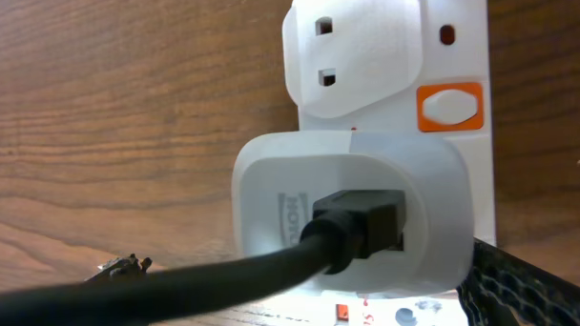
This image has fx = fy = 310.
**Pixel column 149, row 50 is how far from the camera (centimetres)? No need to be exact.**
It's about 18 cm away.

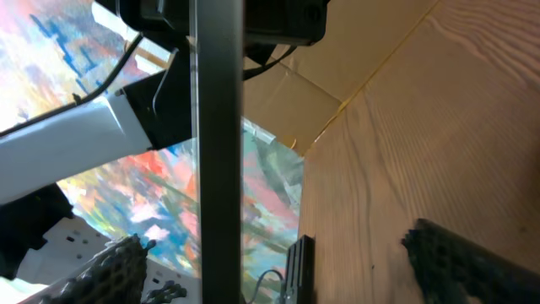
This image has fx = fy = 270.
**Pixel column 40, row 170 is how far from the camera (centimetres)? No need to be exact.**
It's about 23 cm away.

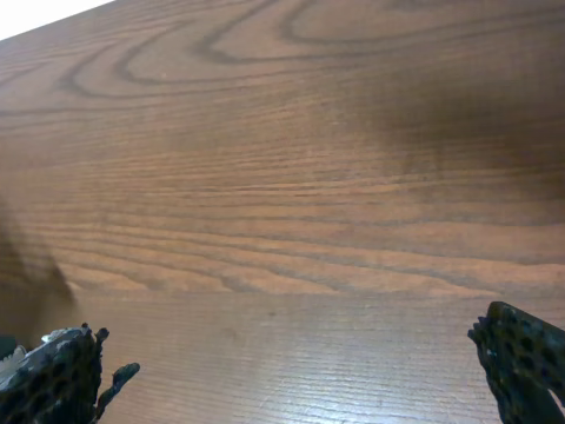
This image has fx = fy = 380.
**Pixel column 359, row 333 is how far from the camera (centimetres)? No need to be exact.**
It's about 28 cm away.

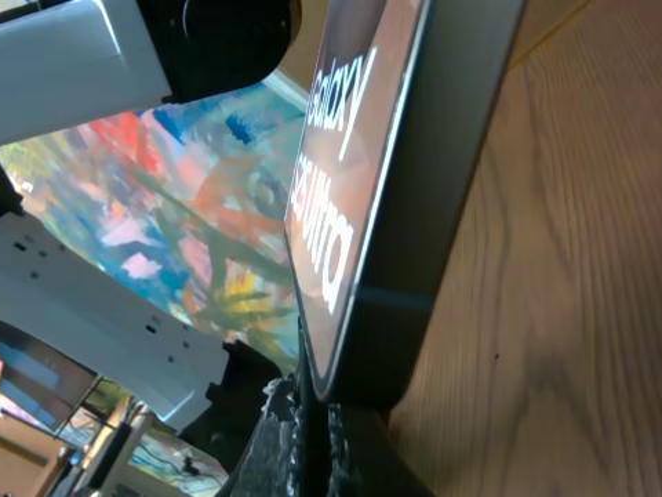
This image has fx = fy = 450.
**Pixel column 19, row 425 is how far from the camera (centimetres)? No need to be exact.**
It's about 260 cm away.

